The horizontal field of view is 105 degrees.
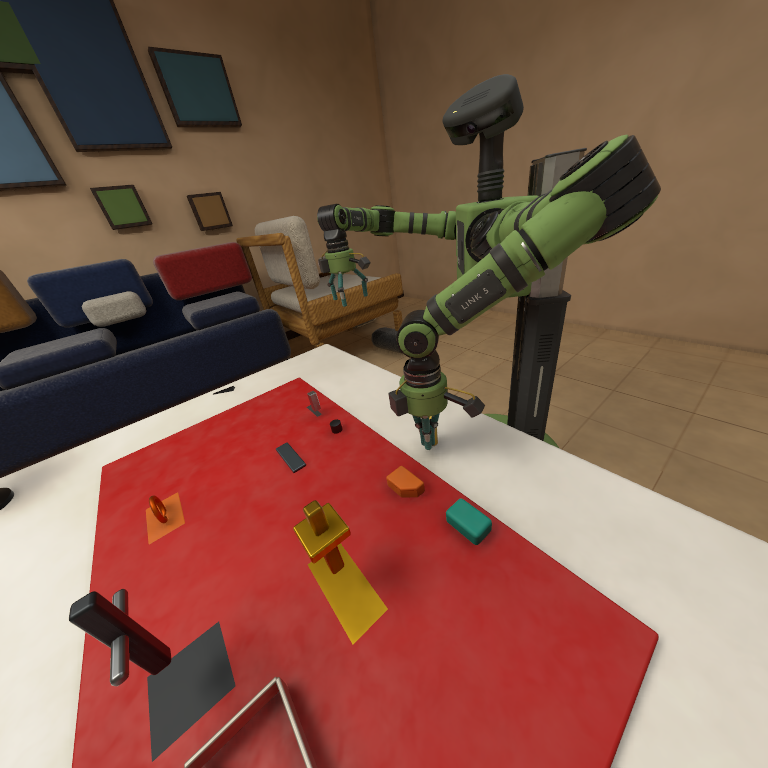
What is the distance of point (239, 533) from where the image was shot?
1.639 feet

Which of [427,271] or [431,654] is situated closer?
[431,654]

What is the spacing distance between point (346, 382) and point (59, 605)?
686mm

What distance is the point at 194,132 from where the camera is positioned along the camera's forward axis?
2423mm

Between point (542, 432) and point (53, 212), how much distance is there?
3.401 m

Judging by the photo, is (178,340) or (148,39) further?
(148,39)

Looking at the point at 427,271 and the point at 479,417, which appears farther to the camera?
the point at 427,271

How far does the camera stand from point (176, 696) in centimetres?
33.2

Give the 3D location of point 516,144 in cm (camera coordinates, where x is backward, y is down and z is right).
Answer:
(-246.8, -200.1, 110.7)

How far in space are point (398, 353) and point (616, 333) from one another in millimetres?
1811

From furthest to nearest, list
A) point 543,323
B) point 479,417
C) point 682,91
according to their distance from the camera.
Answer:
point 682,91 > point 543,323 > point 479,417

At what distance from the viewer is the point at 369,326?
3460mm

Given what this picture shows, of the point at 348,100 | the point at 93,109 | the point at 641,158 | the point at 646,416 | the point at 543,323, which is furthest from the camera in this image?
the point at 348,100

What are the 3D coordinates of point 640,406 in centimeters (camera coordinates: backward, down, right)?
(-166.3, 12.7, 144.4)

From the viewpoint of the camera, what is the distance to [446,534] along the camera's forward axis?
446mm

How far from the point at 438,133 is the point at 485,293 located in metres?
3.497

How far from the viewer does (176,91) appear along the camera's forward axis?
2.229 meters

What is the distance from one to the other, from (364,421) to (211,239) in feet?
9.489

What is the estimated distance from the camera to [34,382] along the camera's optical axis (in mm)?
1633

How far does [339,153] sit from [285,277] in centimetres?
187.6

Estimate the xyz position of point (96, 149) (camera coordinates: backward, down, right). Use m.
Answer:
(-2.085, -1.655, -2.029)

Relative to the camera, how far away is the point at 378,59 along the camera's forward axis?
3.093 m

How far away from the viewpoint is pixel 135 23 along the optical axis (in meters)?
2.061
